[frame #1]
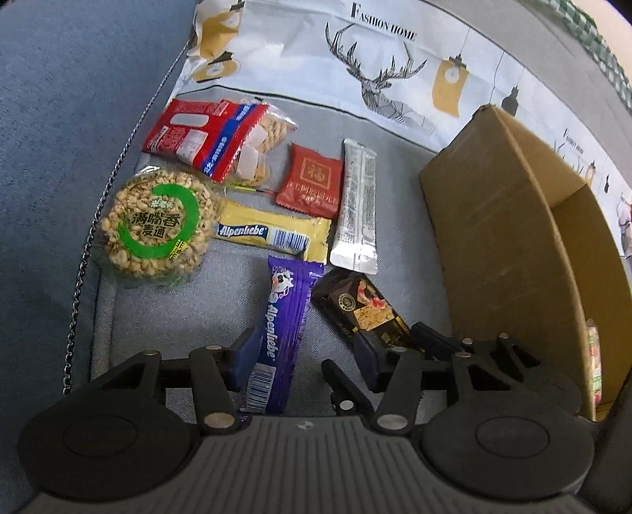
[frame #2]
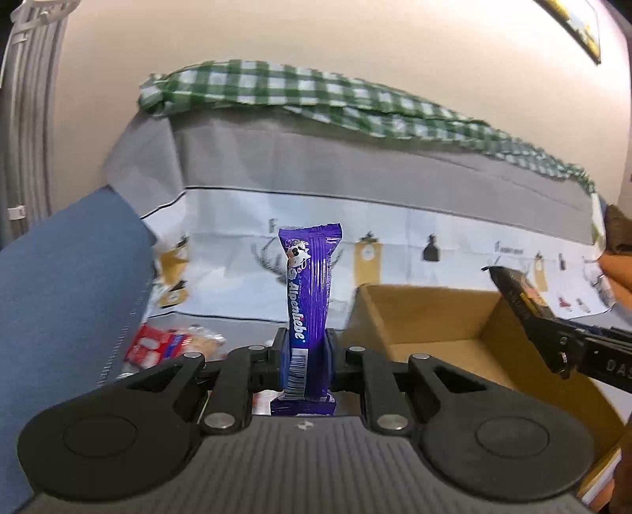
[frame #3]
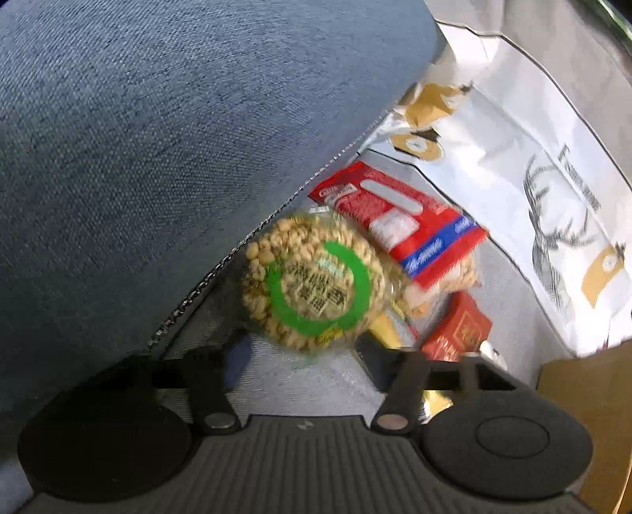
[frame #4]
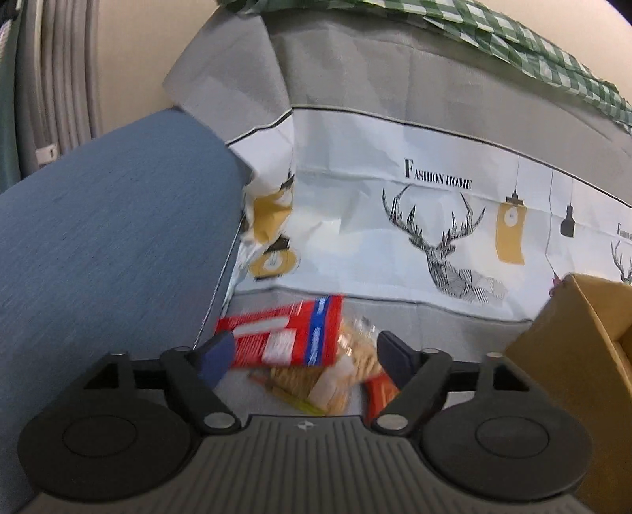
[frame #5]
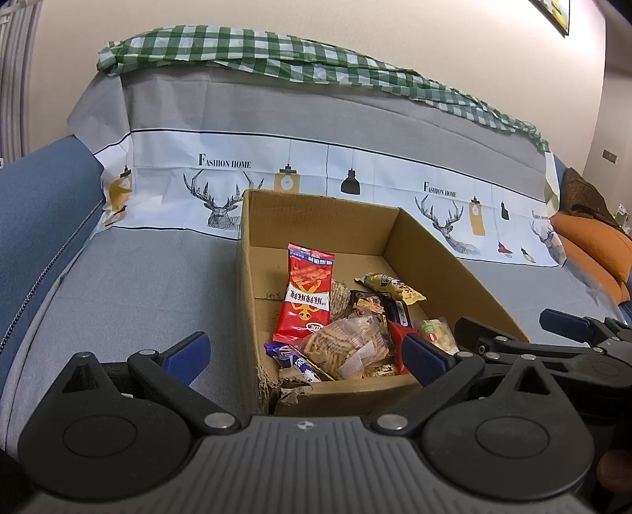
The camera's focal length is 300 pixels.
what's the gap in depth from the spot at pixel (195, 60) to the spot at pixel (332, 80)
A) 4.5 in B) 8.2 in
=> A) 4.5 in
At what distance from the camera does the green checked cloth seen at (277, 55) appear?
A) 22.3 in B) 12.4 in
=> A) 22.3 in
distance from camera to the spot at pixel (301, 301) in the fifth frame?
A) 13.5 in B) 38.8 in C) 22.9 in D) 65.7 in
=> A) 13.5 in
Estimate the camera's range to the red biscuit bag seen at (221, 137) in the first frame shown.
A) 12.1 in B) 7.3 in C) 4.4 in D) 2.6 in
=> B) 7.3 in
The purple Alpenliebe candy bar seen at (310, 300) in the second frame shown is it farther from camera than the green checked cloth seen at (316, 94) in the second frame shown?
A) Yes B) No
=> B) No
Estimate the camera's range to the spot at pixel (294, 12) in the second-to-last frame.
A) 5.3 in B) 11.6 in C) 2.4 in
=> B) 11.6 in
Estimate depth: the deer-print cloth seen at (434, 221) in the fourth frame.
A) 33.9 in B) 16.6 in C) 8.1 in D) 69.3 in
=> B) 16.6 in
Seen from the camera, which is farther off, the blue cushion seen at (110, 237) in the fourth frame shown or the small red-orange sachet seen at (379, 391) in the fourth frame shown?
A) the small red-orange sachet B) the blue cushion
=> A) the small red-orange sachet
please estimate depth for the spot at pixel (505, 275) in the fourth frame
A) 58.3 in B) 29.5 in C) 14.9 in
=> C) 14.9 in
